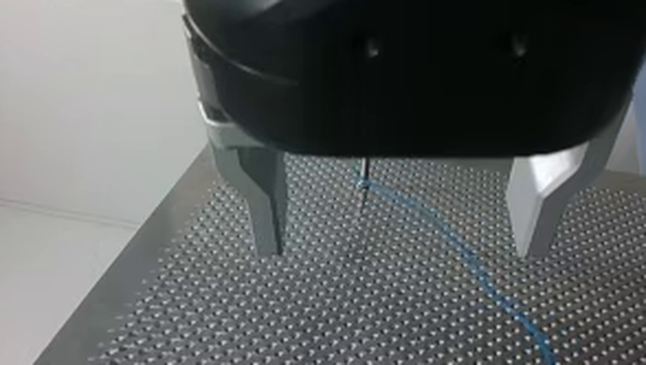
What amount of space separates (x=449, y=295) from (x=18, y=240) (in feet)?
4.974

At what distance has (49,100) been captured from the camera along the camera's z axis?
178.3 centimetres

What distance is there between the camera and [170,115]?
67.82 inches

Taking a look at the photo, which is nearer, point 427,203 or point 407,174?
point 427,203

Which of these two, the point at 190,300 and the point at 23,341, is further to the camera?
the point at 23,341

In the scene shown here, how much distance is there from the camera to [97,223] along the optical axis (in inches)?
78.24

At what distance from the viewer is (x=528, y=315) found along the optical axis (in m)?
0.739

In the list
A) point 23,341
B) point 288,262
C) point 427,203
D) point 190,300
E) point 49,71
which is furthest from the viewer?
point 49,71

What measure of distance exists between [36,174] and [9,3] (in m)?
0.501

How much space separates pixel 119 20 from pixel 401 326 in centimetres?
118.4

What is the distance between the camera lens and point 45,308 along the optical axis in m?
1.686

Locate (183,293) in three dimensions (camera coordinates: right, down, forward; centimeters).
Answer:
(-15.4, 12.3, 74.3)

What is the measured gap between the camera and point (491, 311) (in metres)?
0.743

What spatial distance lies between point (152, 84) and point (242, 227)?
3.083ft

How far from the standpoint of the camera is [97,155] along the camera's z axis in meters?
1.846

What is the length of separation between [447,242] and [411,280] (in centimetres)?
9.4

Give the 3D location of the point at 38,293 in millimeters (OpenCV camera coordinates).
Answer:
(-725, 284, 1731)

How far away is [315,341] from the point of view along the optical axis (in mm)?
689

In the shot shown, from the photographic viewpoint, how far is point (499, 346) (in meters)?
0.696

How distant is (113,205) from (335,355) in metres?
1.406

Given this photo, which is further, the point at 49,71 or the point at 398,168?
the point at 49,71

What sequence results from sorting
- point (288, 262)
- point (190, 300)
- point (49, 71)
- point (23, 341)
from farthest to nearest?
point (49, 71) → point (23, 341) → point (288, 262) → point (190, 300)

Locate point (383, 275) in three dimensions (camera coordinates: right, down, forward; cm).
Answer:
(7.2, 11.1, 78.5)
